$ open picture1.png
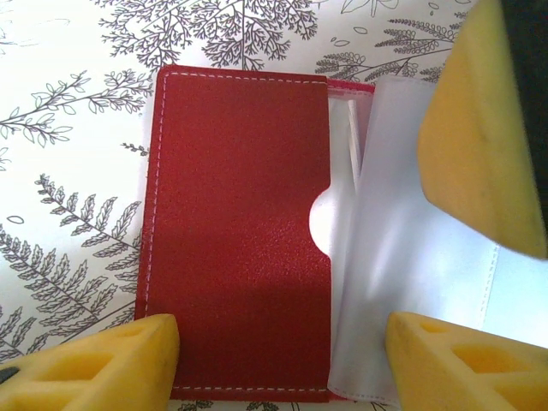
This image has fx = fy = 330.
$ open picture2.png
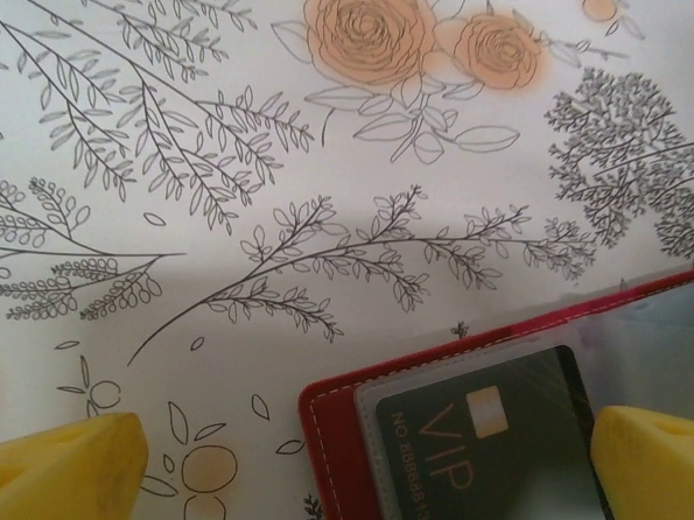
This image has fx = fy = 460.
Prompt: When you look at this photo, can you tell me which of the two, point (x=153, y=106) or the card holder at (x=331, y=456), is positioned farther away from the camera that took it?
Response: point (x=153, y=106)

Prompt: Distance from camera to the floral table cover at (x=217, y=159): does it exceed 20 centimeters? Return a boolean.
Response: False

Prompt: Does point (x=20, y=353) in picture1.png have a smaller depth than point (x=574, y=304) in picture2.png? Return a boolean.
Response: True

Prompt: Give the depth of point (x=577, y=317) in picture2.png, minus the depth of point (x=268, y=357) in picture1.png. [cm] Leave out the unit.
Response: 2.5

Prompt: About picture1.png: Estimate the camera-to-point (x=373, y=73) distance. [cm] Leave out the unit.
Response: 12.7

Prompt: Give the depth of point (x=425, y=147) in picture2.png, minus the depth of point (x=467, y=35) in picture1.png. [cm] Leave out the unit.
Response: 8.6

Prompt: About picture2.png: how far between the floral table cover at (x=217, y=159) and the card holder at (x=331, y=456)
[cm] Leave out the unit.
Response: 8.1

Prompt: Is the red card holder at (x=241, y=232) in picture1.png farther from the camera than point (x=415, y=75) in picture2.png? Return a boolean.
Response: False

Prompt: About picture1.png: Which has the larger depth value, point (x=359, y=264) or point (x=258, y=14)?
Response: point (x=258, y=14)

